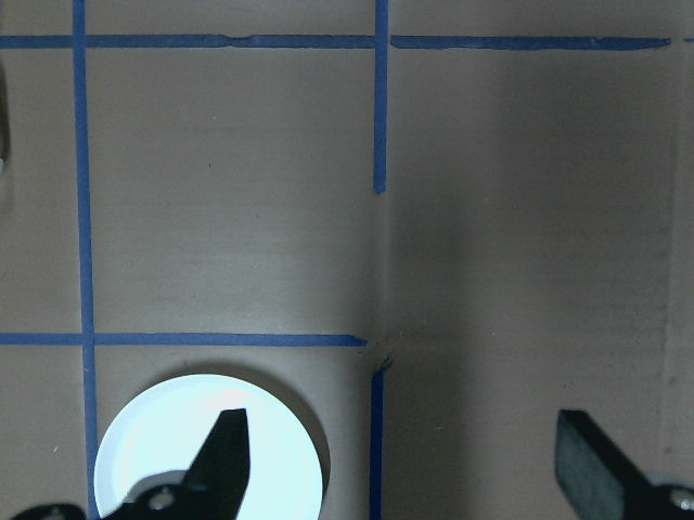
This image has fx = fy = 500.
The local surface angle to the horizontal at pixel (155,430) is 2°.
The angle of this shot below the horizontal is 86°.
